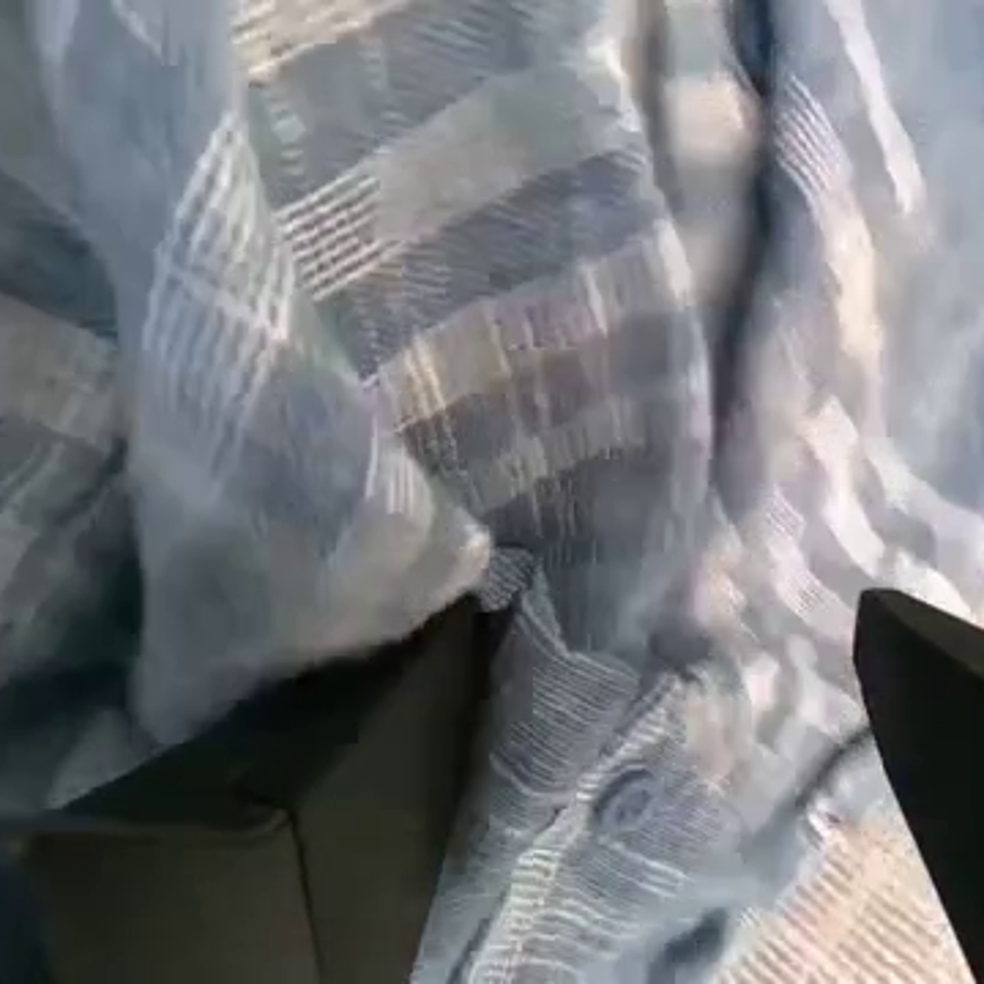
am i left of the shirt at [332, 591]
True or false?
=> false
